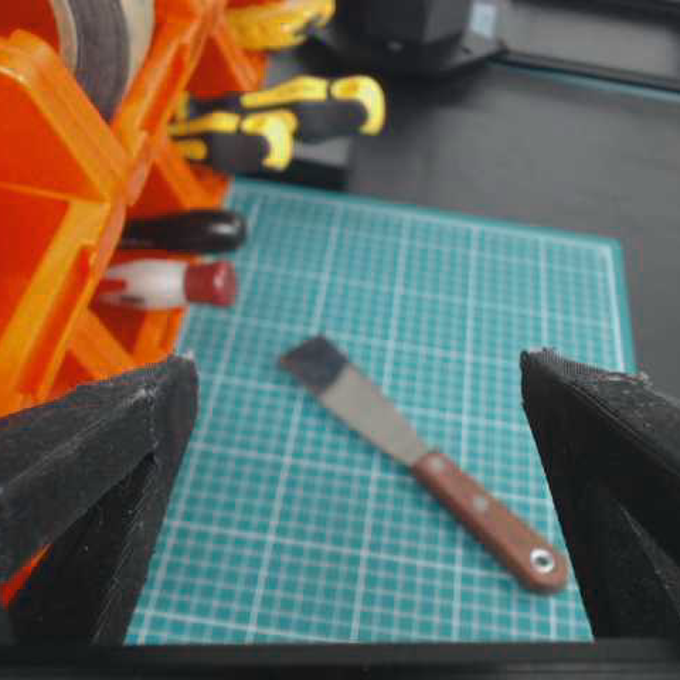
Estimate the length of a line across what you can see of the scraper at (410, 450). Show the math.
Actual size ≈ 21.2 cm
Endpoints: (298, 346), (561, 589)
Size in the image = sqrt((561 - 298)^2 + (589 - 346)^2) = 358 px
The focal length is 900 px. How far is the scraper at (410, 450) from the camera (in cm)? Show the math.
Depth = focal length * actual size / size in the image = 900 * 21.2 / 358 = 53.3 cm
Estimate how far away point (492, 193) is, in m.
0.699
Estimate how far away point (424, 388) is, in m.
0.554
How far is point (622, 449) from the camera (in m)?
0.108
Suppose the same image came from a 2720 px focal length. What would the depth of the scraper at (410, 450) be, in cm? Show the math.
Depth = focal length * actual size / size in the image = 2720 * 21.2 / 358 = 161.1 cm
